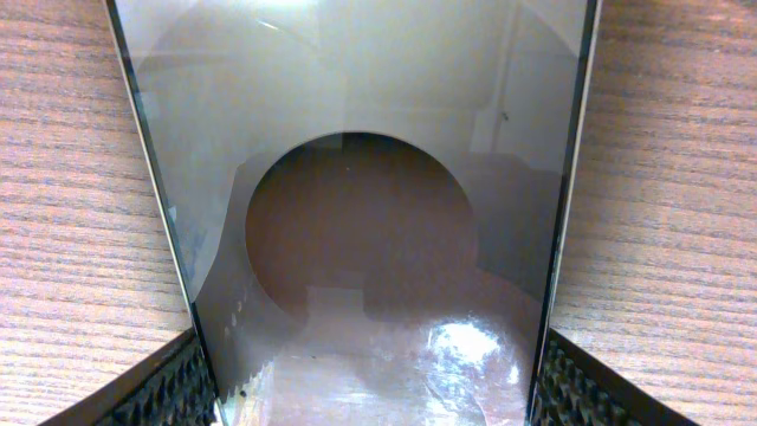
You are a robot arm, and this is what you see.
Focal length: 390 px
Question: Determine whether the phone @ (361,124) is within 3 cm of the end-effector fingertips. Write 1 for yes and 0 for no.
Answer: 0

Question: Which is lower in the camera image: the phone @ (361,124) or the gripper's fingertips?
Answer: the gripper's fingertips

